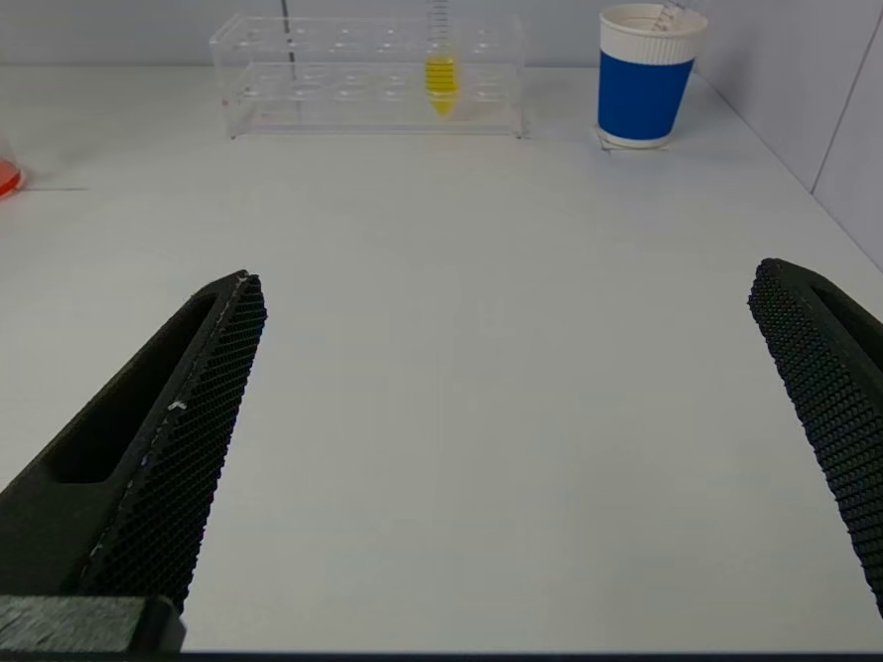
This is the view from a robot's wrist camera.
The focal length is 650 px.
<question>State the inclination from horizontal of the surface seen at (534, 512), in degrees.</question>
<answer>0</answer>
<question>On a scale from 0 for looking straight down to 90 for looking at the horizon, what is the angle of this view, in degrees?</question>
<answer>50</answer>
